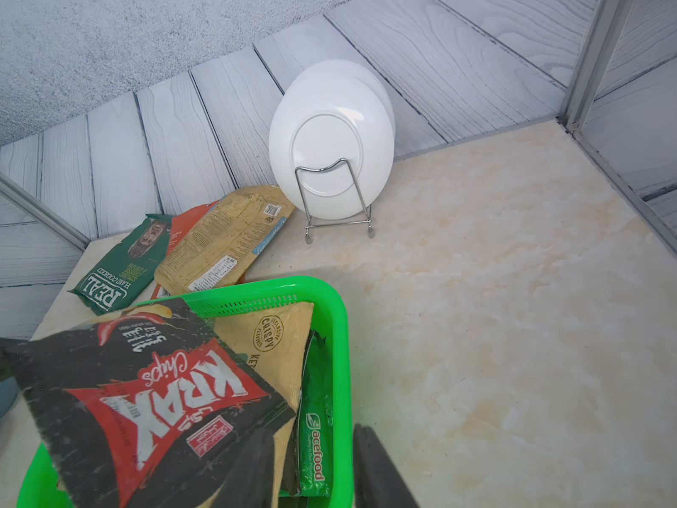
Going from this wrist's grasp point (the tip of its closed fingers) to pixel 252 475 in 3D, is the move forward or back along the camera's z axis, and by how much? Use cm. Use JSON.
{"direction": "back", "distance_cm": 2.6}

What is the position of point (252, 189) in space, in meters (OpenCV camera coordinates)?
(-0.188, -0.127, 0.605)

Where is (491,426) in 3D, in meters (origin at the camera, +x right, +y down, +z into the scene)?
(0.157, 0.167, 0.301)

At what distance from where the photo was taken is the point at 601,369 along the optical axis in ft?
1.03

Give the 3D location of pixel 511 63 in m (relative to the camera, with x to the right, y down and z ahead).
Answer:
(0.281, -0.292, 0.515)

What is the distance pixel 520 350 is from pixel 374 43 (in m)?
0.47

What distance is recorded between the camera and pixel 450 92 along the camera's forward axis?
54.3 cm

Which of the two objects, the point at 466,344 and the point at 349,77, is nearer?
the point at 466,344

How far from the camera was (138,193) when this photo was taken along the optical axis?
66.0 cm

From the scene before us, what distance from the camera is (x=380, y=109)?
1.333 feet

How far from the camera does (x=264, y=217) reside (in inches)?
21.50

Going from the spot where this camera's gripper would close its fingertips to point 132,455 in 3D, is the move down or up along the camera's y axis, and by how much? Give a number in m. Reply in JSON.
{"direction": "down", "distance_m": 0.064}

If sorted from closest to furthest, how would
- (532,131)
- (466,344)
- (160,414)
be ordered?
(160,414)
(466,344)
(532,131)

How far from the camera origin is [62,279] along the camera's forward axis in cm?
66.6

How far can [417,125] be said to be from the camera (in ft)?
1.90

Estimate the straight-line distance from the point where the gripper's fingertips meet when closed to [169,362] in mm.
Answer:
188

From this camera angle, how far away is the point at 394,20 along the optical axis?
466 millimetres

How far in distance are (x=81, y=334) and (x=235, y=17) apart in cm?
47.8

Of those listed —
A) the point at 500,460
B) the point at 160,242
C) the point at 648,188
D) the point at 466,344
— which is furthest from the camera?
the point at 160,242

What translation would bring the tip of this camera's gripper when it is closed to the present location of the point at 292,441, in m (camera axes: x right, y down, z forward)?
(-0.035, 0.104, 0.157)

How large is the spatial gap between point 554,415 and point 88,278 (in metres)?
0.83

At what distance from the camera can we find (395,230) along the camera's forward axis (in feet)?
1.58

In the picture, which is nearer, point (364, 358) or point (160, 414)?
point (160, 414)

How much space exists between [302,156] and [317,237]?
0.14m

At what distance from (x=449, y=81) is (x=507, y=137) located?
0.454 ft

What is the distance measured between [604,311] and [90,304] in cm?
84.0

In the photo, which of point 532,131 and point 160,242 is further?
point 160,242
